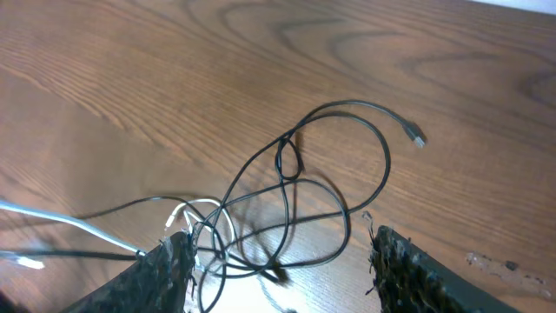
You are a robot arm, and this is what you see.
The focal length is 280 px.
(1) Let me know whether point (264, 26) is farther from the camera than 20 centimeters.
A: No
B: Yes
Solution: B
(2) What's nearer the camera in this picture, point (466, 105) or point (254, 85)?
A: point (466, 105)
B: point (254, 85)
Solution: A
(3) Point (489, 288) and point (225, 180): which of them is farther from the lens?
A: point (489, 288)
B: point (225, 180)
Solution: B
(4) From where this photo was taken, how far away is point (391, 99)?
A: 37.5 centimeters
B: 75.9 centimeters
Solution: A
